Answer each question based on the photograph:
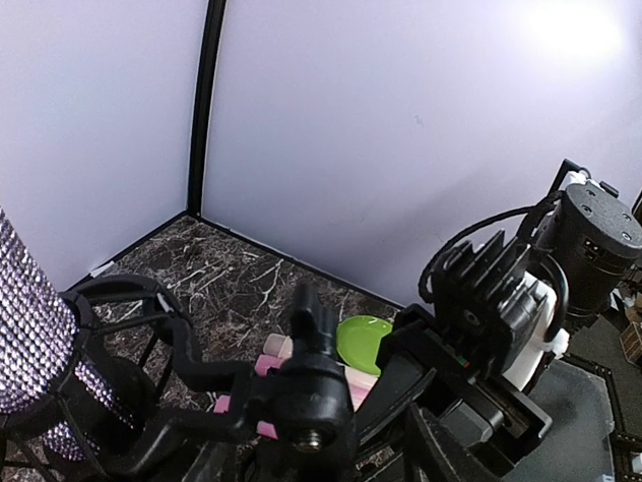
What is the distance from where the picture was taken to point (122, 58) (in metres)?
0.509

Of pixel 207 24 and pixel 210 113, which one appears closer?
pixel 207 24

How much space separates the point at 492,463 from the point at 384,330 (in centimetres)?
55.3

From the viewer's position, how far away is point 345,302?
751mm

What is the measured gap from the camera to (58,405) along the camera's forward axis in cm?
6.3

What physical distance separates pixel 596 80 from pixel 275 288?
781 mm

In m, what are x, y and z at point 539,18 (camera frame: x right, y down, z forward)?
(0.398, -0.400, 0.455)

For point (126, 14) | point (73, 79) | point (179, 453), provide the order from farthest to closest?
1. point (126, 14)
2. point (73, 79)
3. point (179, 453)

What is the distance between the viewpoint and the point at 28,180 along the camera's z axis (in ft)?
1.400

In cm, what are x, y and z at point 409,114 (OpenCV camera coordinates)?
(17.5, -24.8, 64.1)

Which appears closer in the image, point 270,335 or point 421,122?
point 270,335

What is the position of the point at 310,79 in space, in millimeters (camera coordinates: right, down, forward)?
(-21, -338, 680)

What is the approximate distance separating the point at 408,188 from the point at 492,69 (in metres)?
0.301

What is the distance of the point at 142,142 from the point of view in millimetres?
664

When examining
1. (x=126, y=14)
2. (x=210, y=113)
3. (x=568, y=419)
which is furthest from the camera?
(x=210, y=113)

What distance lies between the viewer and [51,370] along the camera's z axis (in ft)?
0.214

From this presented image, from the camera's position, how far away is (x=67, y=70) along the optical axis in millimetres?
413

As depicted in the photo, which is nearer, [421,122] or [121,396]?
[121,396]

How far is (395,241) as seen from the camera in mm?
781

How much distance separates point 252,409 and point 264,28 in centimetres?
77.8

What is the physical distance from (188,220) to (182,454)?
2.834 feet

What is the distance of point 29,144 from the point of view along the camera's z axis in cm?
40.5

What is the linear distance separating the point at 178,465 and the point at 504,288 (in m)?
0.094
